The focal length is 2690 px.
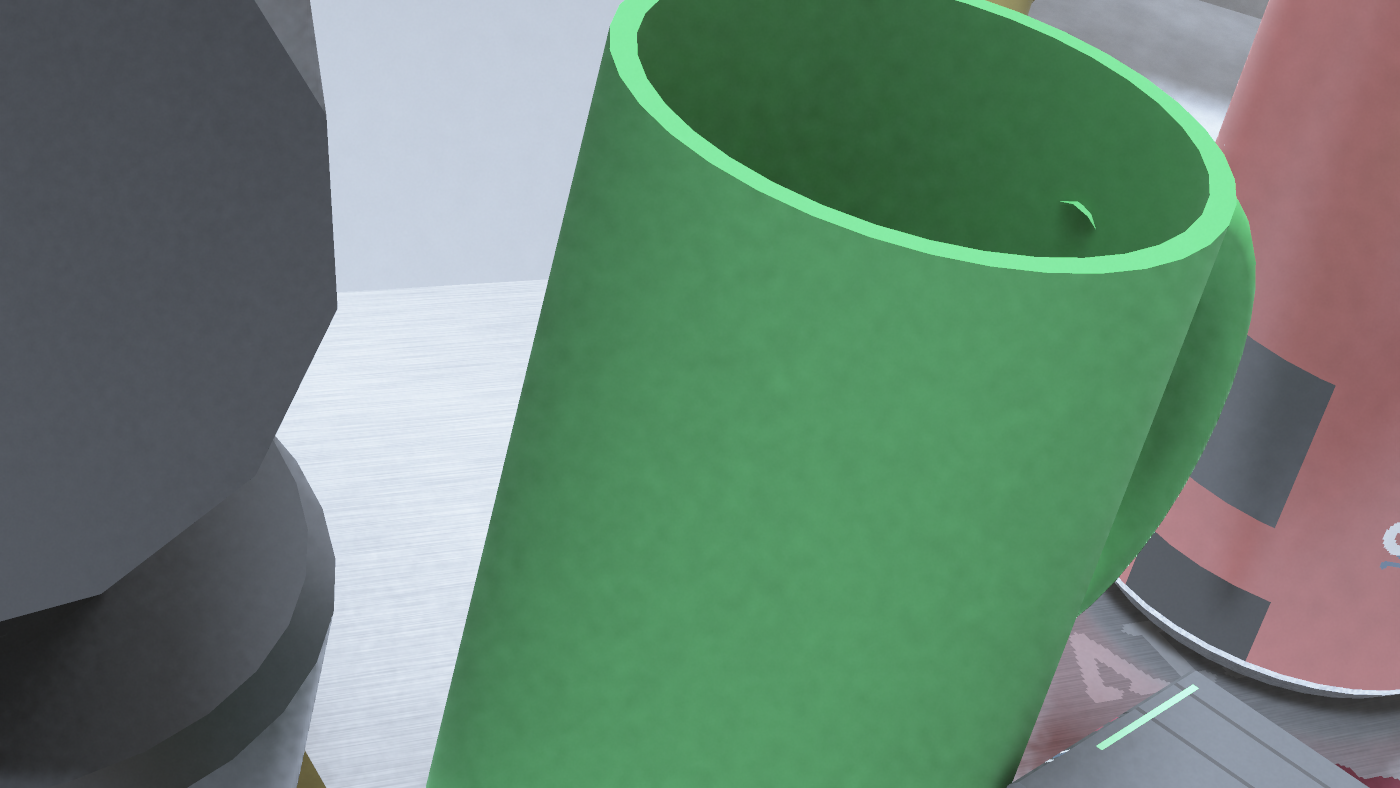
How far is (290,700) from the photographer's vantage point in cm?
30.2

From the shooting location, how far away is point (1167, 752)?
32.2cm

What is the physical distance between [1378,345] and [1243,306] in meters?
0.040

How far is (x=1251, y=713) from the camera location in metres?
0.333

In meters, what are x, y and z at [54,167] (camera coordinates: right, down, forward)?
(-0.057, -0.020, 0.236)

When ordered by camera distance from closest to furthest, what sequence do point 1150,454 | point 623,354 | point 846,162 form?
point 623,354 → point 846,162 → point 1150,454

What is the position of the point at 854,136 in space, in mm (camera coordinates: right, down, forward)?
(19, -31, 328)

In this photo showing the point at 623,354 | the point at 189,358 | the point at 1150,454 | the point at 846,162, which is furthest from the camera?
the point at 1150,454

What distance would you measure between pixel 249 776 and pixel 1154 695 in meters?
0.112

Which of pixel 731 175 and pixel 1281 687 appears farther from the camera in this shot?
pixel 1281 687

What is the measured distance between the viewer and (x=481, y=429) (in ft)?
1.364

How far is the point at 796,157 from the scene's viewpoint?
0.328m

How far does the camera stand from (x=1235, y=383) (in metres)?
0.389

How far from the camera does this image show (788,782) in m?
0.295

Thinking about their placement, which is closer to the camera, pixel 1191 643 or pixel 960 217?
pixel 960 217

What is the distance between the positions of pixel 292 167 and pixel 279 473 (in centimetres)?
9.7

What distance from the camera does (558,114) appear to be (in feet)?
6.781

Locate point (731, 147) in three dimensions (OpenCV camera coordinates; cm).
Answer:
(0.4, -3.0, 32.4)

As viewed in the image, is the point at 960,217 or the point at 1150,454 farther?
the point at 1150,454

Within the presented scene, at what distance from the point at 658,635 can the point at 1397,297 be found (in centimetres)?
13.5

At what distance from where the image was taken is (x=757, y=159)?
0.327 metres

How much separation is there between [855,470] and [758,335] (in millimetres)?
17

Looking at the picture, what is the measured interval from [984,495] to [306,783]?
4.19 inches
